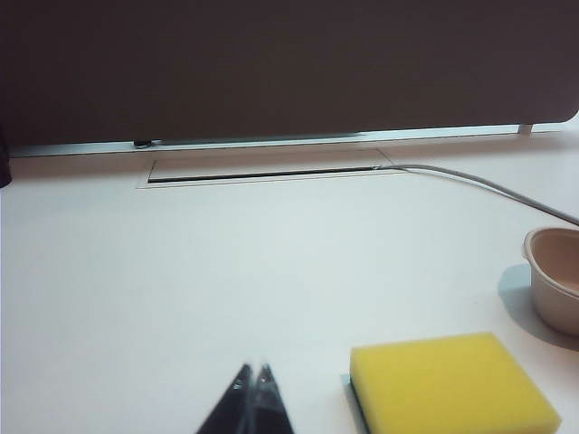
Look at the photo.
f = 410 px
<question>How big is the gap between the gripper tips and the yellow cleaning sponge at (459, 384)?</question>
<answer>7.7 in</answer>
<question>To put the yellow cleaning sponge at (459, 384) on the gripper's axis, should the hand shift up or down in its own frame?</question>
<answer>down</answer>
